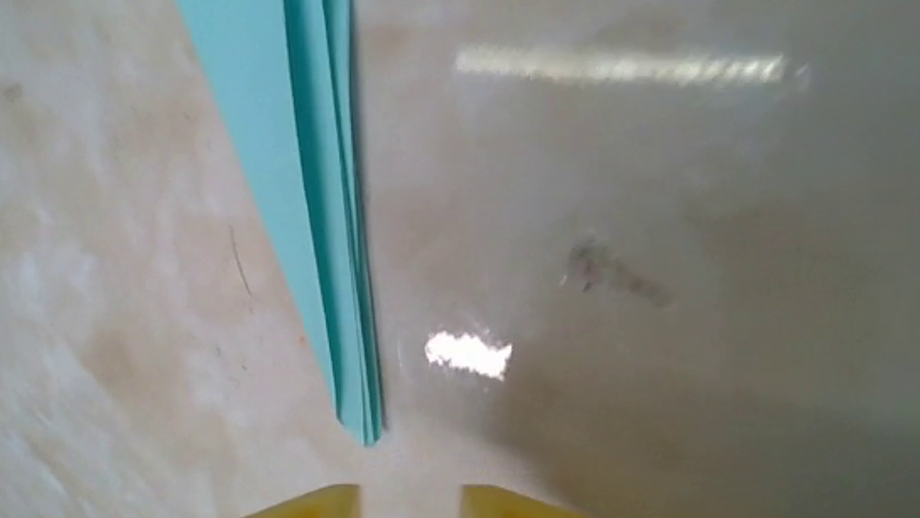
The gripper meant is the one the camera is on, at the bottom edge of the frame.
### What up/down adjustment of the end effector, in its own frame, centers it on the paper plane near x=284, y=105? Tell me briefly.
Around 4.9 centimeters up, I think.

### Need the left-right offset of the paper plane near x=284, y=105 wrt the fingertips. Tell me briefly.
Best guess: 2.1 centimeters left.

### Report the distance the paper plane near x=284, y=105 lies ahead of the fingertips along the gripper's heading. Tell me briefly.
About 4.1 centimeters along the axis.

